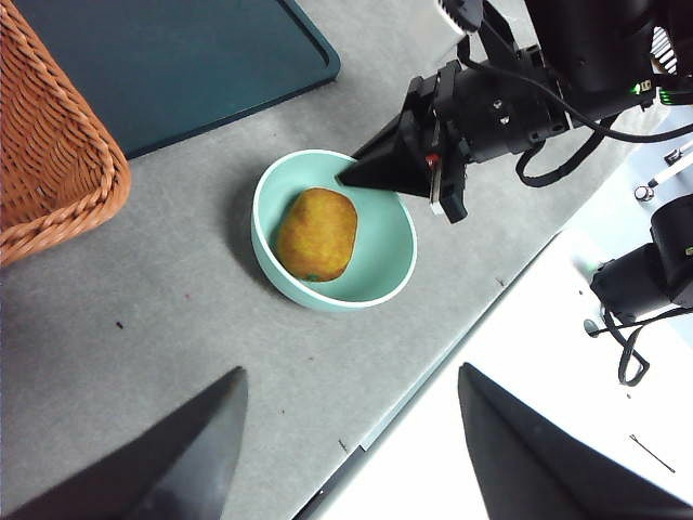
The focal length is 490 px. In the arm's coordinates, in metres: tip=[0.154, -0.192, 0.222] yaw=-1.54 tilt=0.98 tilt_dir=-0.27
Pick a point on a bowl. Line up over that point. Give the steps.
Bowl: pixel (390, 260)
Spot straight below the gripper: (214, 487)
Offset right in the picture ≈ 0.099 m
Offset up in the picture ≈ 0.153 m
Picture right, in the arm's axes = (cos(yaw), sin(yaw)) = (cos(-1.54), sin(-1.54)) = (0.031, -1.000)
Picture up, in the arm's axes = (-sin(yaw), cos(yaw)) = (1.000, 0.031)
Move = offset right * picture right + offset up * picture up = 0.099 * (0.031, -1.000) + 0.153 * (1.000, 0.031) = (0.156, -0.094) m
New position = tip + move = (0.154, -0.192) + (0.156, -0.094) = (0.310, -0.286) m
Distance to move = sqrt(0.156^2 + (-0.094)^2) = 0.182 m
Lined up to begin with (within 0.02 m)? 0.182 >= 0.02, so no
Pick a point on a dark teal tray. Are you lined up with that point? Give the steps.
Dark teal tray: pixel (173, 54)
Spot straight below the gripper: (214, 487)
Offset right in the picture ≈ -0.082 m
Offset up in the picture ≈ 0.310 m
Picture right, in the arm's axes = (cos(yaw), sin(yaw)) = (cos(-1.54), sin(-1.54)) = (0.031, -1.000)
Picture up, in the arm's axes = (-sin(yaw), cos(yaw)) = (1.000, 0.031)
Move = offset right * picture right + offset up * picture up = -0.082 * (0.031, -1.000) + 0.310 * (1.000, 0.031) = (0.307, 0.092) m
New position = tip + move = (0.154, -0.192) + (0.307, 0.092) = (0.461, -0.100) m
Distance to move = sqrt(0.307^2 + 0.092^2) = 0.320 m
Lined up (within 0.02 m)? 0.320 >= 0.02, so no
